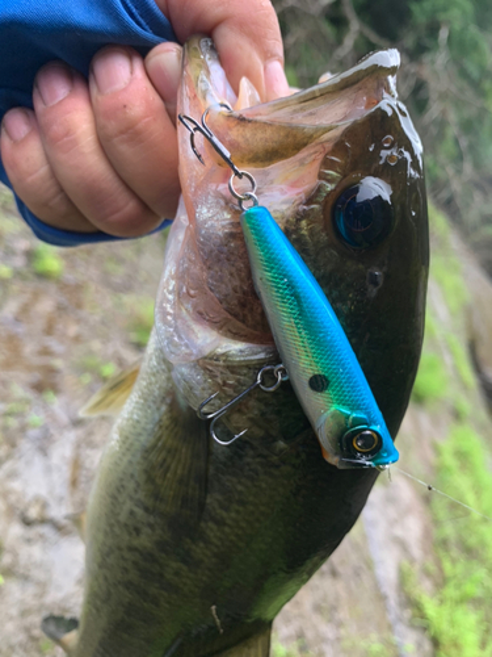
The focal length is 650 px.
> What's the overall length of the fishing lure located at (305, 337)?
3.5 inches
